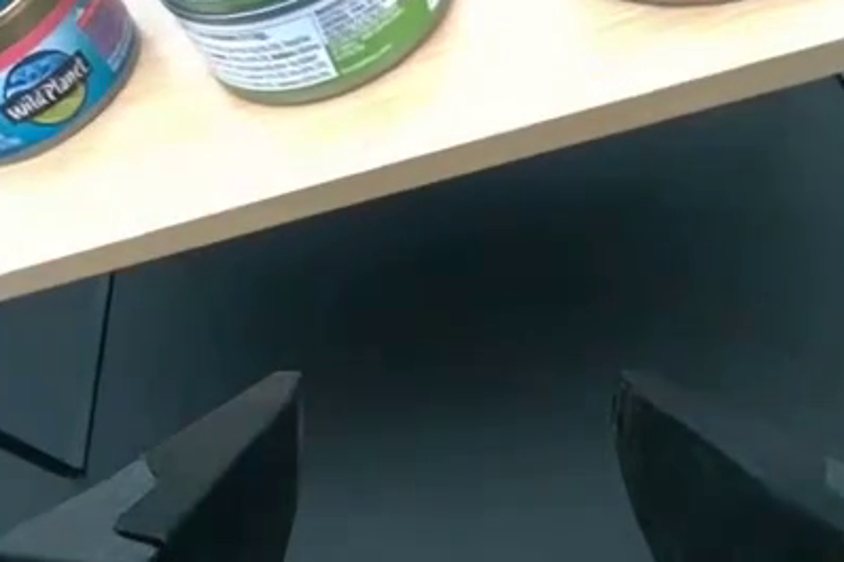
A person stands opposite the camera, facing it. Is 'reach right from the blue-and-red salmon can @ <11, 90>' the right advice for getting the edge-standing can @ <293, 51>?
Answer: no
If you cut the photo vertically between the edge-standing can @ <293, 51> and the blue-and-red salmon can @ <11, 90>, would the blue-and-red salmon can @ <11, 90> be on the left-hand piece?
Answer: yes
